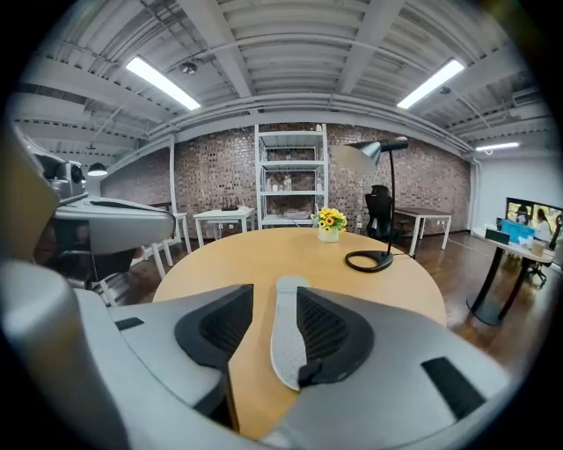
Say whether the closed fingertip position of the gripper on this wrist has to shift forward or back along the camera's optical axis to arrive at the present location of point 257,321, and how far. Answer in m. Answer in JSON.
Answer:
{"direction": "forward", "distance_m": 0.136}

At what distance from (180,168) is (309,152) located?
2.828 metres

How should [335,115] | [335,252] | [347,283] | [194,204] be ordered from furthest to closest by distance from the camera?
1. [194,204]
2. [335,115]
3. [335,252]
4. [347,283]

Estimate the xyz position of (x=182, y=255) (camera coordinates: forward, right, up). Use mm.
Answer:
(2121, -1765, -677)

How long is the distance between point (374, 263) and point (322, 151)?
2.375m

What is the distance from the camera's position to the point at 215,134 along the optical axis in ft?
7.707

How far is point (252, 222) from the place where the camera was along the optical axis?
2.391m

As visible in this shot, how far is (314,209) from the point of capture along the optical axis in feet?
8.200

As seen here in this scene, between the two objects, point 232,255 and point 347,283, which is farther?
point 232,255

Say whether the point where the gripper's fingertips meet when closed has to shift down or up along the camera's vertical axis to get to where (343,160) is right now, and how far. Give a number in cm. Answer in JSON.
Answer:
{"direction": "up", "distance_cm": 25.0}

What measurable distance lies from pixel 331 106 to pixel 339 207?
1.876 meters

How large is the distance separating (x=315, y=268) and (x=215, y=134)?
3.062m

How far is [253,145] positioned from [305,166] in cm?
113.6

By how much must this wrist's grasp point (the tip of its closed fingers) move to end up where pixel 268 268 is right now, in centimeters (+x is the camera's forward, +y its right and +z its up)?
(35.4, -2.4, -12.5)

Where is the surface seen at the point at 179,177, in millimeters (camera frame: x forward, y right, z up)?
(2596, -2280, 956)

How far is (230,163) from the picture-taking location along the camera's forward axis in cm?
245.2

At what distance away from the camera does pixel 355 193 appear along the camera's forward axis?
2.364 meters

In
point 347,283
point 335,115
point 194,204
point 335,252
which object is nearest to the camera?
point 347,283

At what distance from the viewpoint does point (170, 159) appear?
232.2 cm

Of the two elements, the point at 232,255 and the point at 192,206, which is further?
the point at 192,206

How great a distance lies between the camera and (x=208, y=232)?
9.335 ft

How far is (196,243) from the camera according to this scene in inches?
104.83

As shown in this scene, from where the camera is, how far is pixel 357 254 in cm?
50.0

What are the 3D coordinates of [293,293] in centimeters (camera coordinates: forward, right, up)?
(29.7, 3.9, -18.3)

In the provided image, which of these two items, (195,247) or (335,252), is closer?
(335,252)

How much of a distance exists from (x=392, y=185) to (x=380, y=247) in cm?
32.4

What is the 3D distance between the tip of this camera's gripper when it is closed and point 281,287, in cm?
25.2
